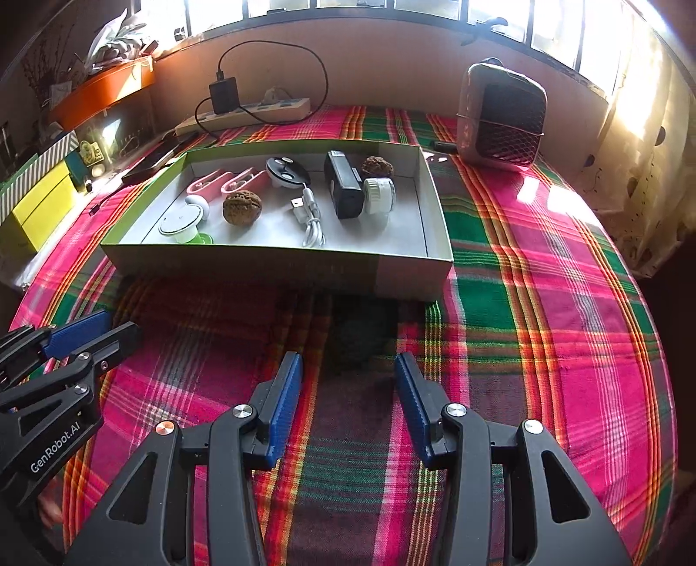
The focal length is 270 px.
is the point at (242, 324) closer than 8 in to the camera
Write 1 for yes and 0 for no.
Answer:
1
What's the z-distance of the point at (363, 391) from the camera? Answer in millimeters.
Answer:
It's about 121 mm away.
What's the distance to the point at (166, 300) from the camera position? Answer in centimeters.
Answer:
It's roughly 15.0 cm from the lens.
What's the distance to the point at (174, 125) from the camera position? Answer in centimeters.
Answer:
Estimated at 44.8 cm.
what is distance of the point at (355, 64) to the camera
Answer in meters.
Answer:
0.365 m, roughly.
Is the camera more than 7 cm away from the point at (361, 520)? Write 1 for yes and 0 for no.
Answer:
1
